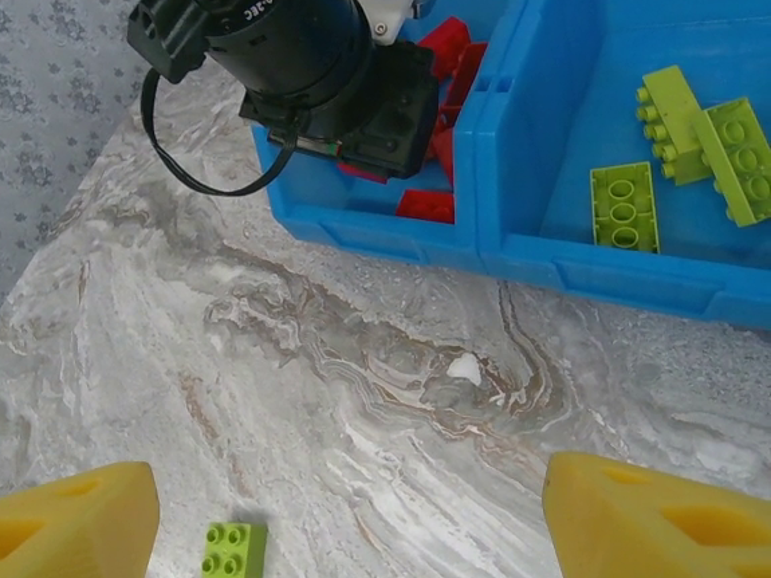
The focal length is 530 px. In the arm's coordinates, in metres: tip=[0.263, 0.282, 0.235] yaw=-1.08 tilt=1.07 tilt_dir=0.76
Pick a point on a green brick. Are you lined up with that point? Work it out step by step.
Green brick: at (624, 196)
Where the gripper would land if lowered straight down: (541, 563)
Gap right in the image ≈ 0.090 m
Gap up in the image ≈ 0.187 m
Image right, in the arm's axes = (cos(yaw), sin(yaw)) = (cos(-1.08), sin(-1.08)) = (0.471, -0.882)
Image up, in the arm's axes = (-sin(yaw), cos(yaw)) = (0.882, 0.471)
Move = gap right × image right + gap up × image up = 0.090 × (0.471, -0.882) + 0.187 × (0.882, 0.471) = (0.207, 0.009) m
Target = tip + move = (0.263, 0.282) + (0.207, 0.009) = (0.470, 0.291) m
Length of the move = √(0.207² + 0.009²) = 0.207 m
Lined up (within 0.02 m)? 0.207 ≥ 0.02, so no
